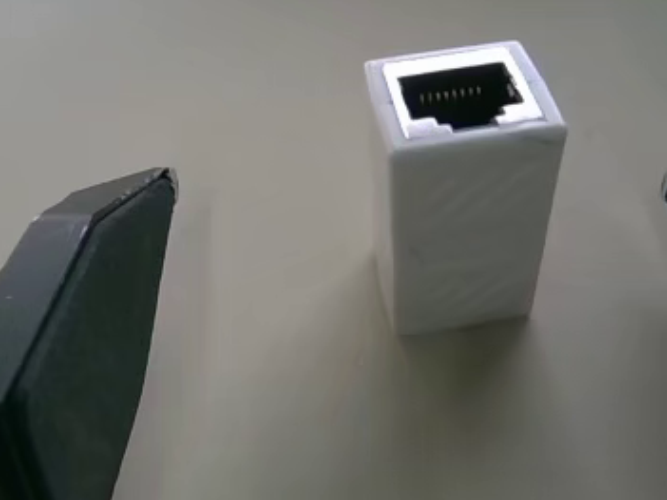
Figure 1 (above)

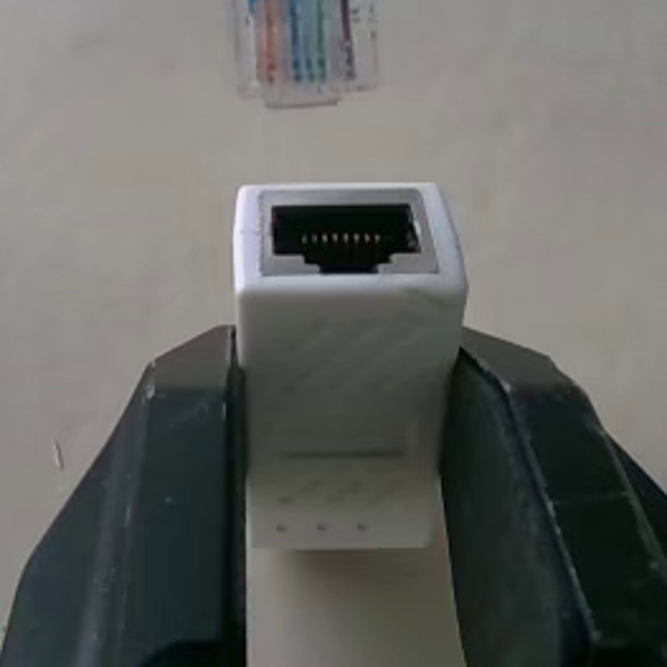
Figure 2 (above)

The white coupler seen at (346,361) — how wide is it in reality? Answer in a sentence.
The white coupler seen at (346,361) is roughly 1.9 cm across.

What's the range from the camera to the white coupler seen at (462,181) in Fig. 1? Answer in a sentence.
The distance between the lens and the white coupler seen at (462,181) in Fig. 1 is 8.7 cm.

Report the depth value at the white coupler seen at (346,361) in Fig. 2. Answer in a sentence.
The white coupler seen at (346,361) in Fig. 2 lies at roughly 8.8 cm from the camera.

